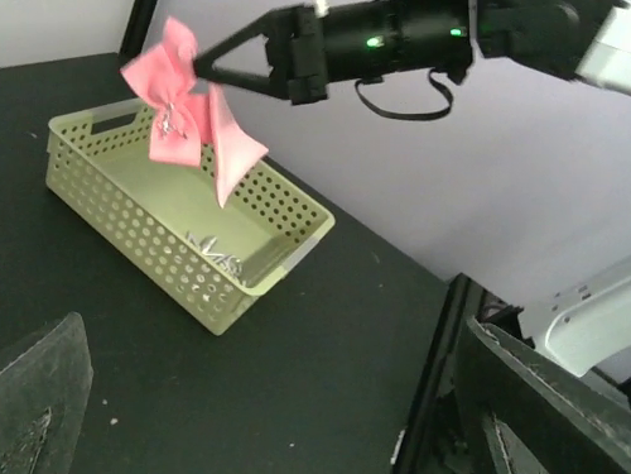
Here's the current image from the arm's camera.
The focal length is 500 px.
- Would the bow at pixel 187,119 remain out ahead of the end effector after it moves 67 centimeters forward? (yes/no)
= No.
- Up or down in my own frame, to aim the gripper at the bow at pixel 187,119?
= down
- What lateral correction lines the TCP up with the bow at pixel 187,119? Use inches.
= left by 2.7
